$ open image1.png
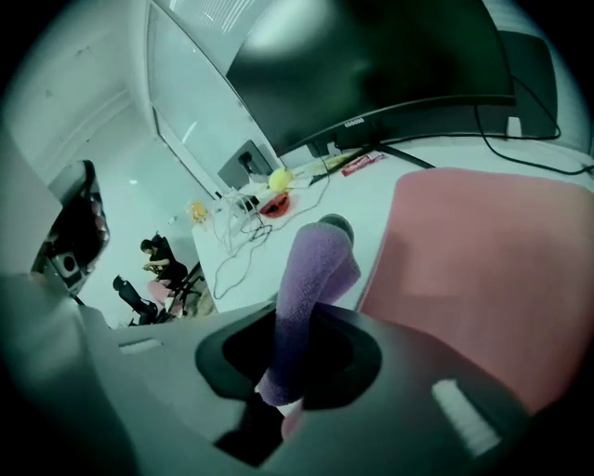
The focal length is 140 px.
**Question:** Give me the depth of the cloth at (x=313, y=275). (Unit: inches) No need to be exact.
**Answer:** 3 inches

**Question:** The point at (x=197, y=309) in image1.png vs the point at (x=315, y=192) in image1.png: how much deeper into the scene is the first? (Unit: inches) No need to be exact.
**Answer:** 53 inches

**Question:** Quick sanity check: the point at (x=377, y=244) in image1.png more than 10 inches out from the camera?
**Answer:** No

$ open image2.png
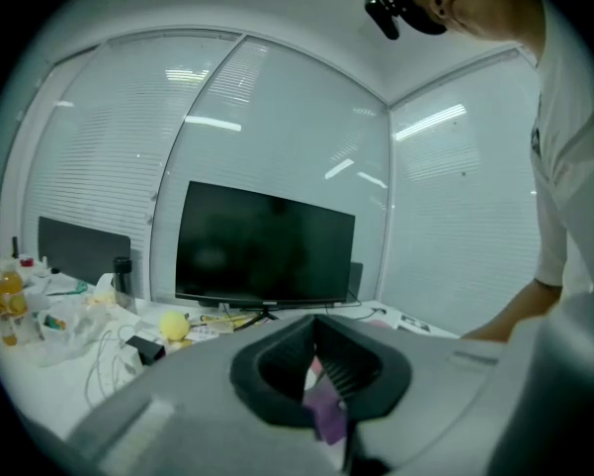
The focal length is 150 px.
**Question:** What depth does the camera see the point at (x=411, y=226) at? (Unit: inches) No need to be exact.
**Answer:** 31 inches

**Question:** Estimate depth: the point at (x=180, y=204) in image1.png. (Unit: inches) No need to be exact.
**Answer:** 83 inches

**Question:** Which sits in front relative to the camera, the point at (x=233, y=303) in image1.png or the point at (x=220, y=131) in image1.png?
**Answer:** The point at (x=233, y=303) in image1.png

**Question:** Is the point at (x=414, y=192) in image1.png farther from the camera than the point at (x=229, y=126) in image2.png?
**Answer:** No

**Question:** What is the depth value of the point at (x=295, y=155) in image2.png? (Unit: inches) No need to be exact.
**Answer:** 27 inches

